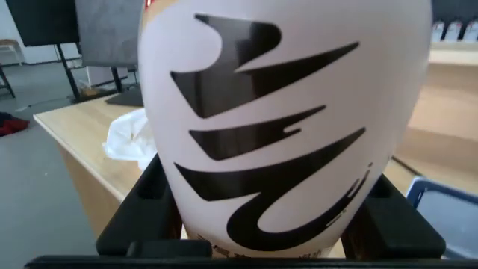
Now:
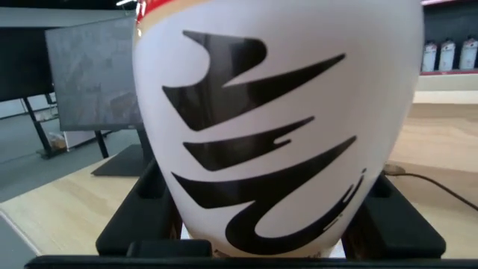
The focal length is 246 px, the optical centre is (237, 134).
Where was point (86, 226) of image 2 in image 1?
[96, 131]
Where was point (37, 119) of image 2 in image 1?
[68, 66]
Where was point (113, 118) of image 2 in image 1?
[124, 58]
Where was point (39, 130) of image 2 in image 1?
[69, 76]
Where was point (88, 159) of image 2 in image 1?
hidden
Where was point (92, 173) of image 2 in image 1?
[106, 101]
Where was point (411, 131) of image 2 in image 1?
hidden
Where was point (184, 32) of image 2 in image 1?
moved
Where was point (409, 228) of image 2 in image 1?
on the gripper
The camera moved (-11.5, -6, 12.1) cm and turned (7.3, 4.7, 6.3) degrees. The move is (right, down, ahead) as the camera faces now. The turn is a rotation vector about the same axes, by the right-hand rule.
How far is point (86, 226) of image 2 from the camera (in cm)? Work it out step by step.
Match in image 1: (96, 131)
Lens distortion: small
With the camera's turn undone = (96, 131) rotated by (-7.3, -4.7, -6.3) degrees = (68, 181)
Shift in y = 181 - 226 = -45 px
Pixels from centre = 181 - 134 = 47 px
Depth = (focal length × move down - pixels from centre × move ahead) / shift = (246 × (-6) - 47 × 12.1) / (-45) = (-1476 - 568.7) / (-45) = -2044.7 / (-45) = 45.4 cm
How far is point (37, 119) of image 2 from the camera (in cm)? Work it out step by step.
Match in image 1: (68, 66)
Lens distortion: small
With the camera's turn undone = (68, 66) rotated by (-7.3, -4.7, -6.3) degrees = (36, 116)
Shift in y = 116 - 119 = -3 px, too small to triangulate
Depth ≈ 344.4 cm
